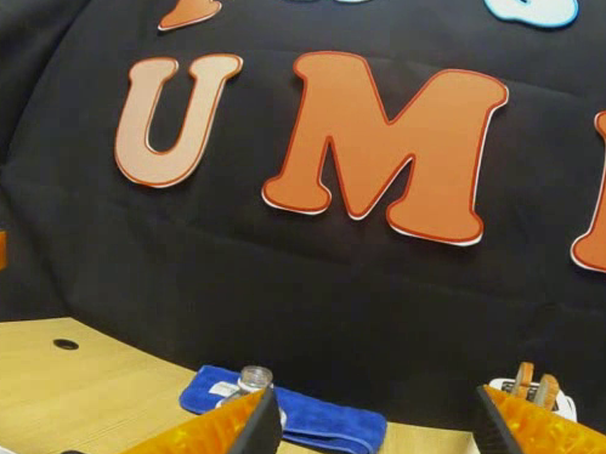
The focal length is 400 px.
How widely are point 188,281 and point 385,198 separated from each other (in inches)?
14.51

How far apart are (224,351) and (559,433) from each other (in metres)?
0.624

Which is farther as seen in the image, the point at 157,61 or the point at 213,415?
the point at 157,61

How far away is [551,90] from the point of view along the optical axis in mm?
498

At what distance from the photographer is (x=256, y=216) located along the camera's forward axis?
2.041ft

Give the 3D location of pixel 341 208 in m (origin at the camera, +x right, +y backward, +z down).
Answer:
(0.058, -0.583, -0.032)

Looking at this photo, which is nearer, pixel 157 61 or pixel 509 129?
pixel 509 129

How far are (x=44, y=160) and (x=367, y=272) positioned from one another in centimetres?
77.6

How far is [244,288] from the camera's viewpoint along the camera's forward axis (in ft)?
2.059

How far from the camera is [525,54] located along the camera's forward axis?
0.519m

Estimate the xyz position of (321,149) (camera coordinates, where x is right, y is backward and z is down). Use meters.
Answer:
(0.026, -0.597, -0.136)

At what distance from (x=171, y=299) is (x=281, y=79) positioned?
0.476 m

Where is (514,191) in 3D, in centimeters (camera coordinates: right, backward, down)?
(30.7, -50.6, -6.0)

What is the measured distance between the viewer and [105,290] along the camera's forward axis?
0.697m

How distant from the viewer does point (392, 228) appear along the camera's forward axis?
1.831 feet

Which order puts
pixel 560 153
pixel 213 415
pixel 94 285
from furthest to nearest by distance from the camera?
pixel 94 285 → pixel 560 153 → pixel 213 415

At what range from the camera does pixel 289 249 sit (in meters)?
0.605

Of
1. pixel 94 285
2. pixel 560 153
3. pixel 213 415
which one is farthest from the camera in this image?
pixel 94 285

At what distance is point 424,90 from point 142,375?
27.97 inches

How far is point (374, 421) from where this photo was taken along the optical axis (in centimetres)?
51.9

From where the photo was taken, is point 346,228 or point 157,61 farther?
point 157,61

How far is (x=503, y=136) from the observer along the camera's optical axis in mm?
517

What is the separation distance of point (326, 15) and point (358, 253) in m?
0.507
